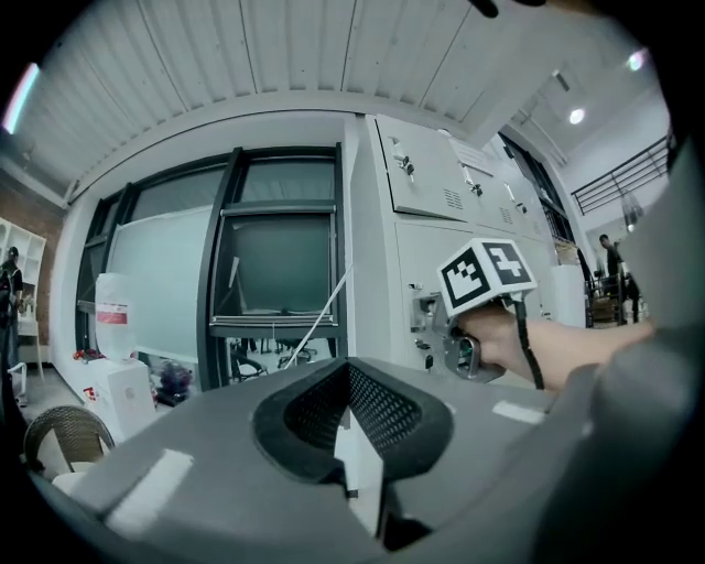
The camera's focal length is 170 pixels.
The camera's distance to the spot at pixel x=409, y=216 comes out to 394 millimeters.
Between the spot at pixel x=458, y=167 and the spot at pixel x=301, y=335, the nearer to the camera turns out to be the spot at pixel x=458, y=167.
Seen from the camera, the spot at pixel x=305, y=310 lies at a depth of 1132 millimeters.
